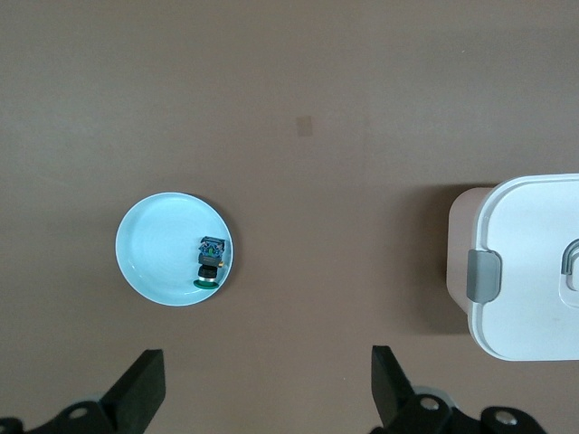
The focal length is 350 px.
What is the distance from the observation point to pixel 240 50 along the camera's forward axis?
1.718 feet

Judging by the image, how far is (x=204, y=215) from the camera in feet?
1.835

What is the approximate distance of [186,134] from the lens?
542mm

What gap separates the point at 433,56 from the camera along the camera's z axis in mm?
527

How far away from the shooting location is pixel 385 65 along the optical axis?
1.735 ft

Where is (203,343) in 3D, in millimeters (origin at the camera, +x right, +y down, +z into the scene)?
(-153, 209, 598)

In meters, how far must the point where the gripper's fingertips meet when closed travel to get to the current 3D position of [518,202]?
0.373

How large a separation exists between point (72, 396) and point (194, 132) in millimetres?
510

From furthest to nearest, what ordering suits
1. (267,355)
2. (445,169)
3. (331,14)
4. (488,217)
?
1. (267,355)
2. (445,169)
3. (331,14)
4. (488,217)

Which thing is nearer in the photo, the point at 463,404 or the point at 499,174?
the point at 499,174

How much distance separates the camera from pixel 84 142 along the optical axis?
54.3 cm

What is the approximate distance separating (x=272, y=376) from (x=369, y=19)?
598mm

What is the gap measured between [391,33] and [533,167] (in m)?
0.308

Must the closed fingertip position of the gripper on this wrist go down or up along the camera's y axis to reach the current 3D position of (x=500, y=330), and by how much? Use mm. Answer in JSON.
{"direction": "down", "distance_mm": 73}

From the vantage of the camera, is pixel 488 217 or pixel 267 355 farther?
pixel 267 355

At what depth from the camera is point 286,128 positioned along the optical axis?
542 millimetres

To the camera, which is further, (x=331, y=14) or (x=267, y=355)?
(x=267, y=355)

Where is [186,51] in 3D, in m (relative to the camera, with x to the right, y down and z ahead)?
(-0.159, -0.255, 0.523)

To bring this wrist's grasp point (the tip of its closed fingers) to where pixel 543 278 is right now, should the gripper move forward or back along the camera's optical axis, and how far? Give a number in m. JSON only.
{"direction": "forward", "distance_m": 0.254}

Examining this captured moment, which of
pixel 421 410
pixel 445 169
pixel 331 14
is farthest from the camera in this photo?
pixel 445 169

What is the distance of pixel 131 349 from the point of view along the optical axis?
1.965 feet

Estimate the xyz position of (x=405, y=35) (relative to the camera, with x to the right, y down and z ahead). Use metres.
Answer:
(0.170, -0.278, 0.522)

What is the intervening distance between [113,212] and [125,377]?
0.498m

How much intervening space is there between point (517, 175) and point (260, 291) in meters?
0.455

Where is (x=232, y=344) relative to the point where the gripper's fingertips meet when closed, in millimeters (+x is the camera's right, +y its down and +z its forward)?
(-91, 149, 434)

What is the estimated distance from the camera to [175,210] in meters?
0.558

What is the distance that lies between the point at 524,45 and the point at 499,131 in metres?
0.129
